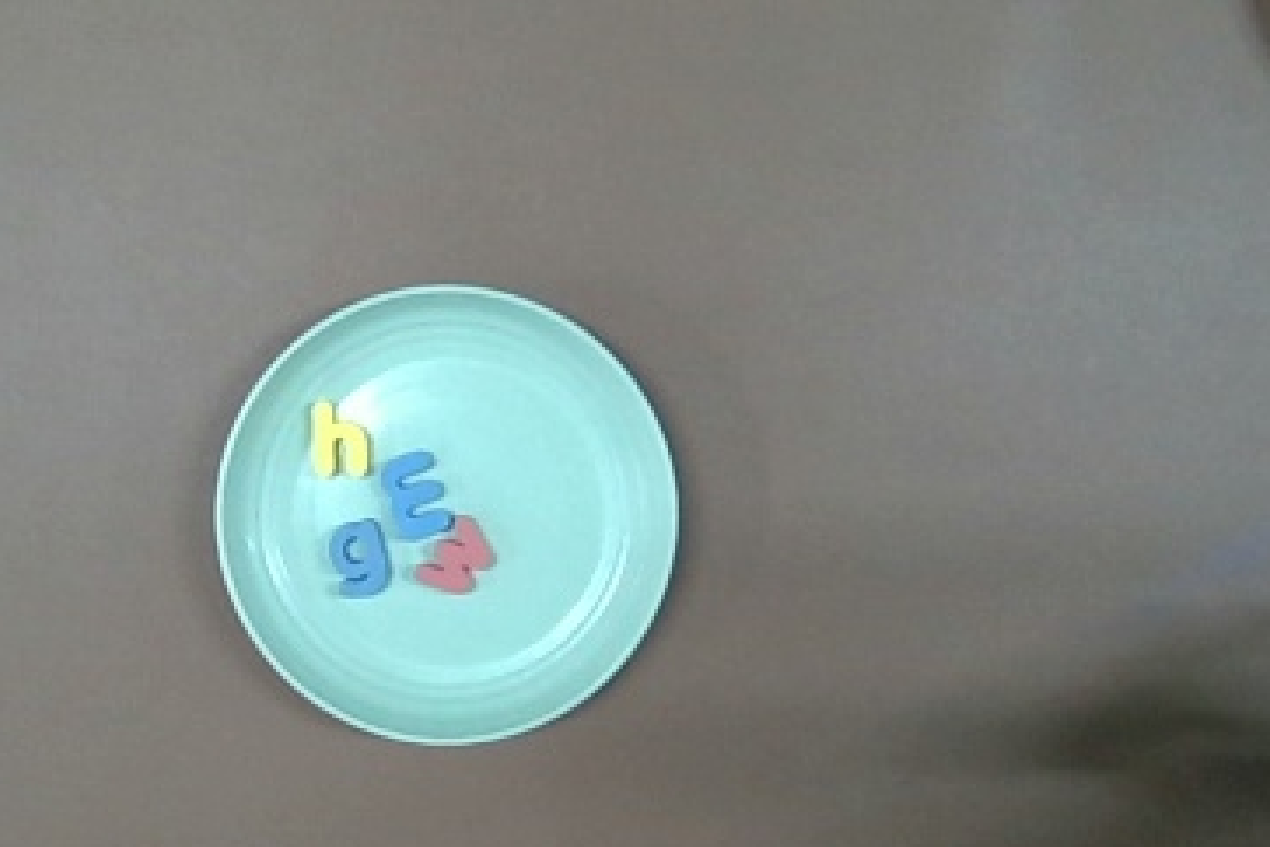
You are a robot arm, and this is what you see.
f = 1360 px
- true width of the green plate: 20.2 cm
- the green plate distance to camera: 60.0 cm
